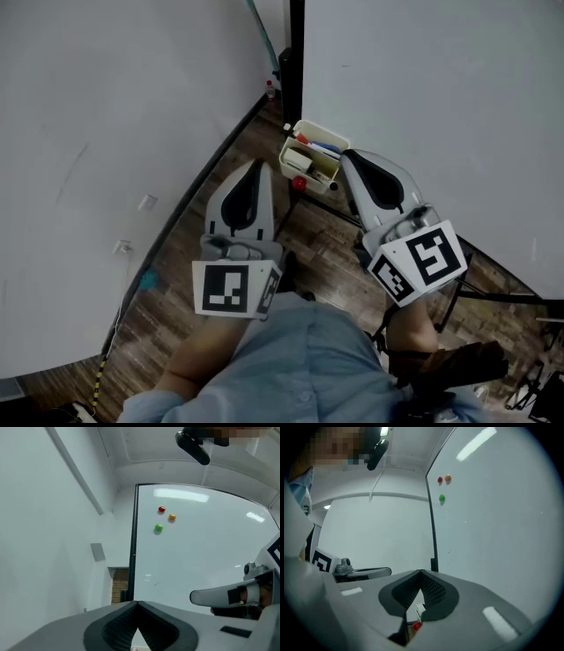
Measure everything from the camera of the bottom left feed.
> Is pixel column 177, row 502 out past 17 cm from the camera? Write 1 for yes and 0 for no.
1
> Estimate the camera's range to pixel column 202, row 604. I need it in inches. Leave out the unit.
3.8
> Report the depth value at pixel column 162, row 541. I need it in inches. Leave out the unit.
12.6
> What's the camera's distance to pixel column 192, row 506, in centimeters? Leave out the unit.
40.6
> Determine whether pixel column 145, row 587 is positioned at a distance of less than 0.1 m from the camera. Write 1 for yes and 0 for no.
0
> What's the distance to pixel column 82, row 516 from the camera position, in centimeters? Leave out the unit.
88.9
